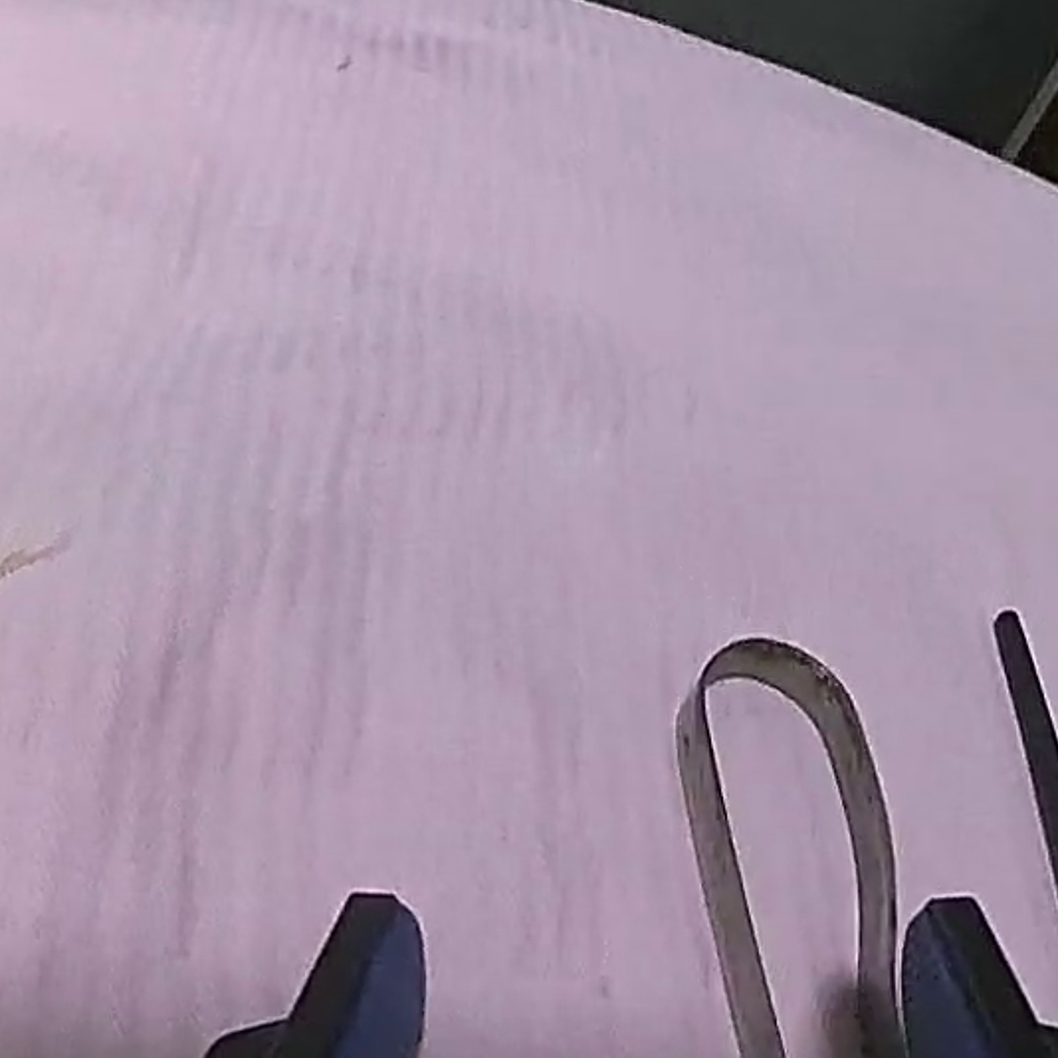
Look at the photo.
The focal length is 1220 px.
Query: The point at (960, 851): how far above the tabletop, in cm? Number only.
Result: 0.0
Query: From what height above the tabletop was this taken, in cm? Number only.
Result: 12.3
